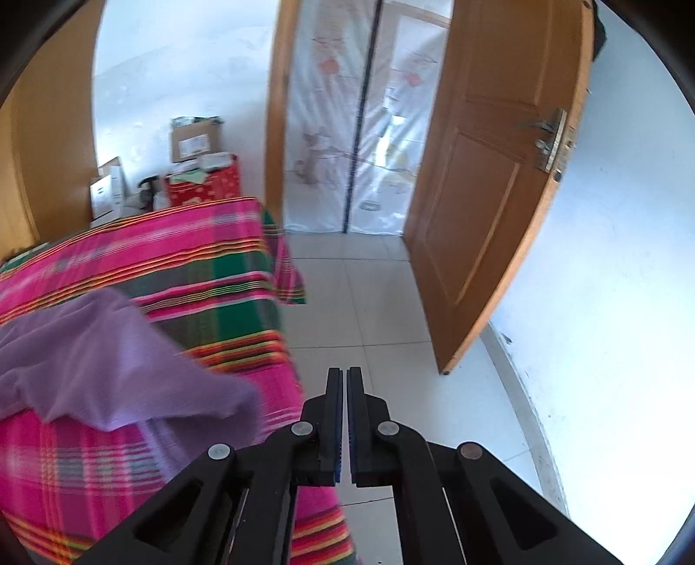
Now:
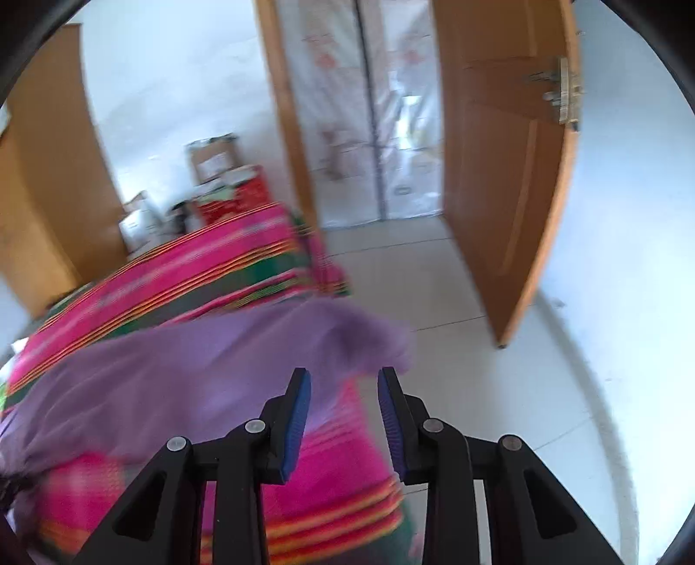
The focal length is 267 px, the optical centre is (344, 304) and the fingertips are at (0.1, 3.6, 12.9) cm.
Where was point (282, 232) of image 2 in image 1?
[253, 229]
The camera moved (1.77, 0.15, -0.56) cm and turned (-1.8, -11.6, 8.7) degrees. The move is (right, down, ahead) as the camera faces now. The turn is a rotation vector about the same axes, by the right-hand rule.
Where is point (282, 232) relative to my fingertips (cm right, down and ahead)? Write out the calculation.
Match in image 1: (253, 229)
Lens distortion: too large to triangulate
Estimated depth: about 30.8 cm
Right of the camera: about -7.5 cm
Down from the camera: about -8.7 cm
From the fingertips = (right, down, depth) - fingertips = (-7.5, -8.7, 30.8) - (0.1, 3.6, 12.9) = (-7.6, -12.3, 17.9) cm
Between the fingers? no
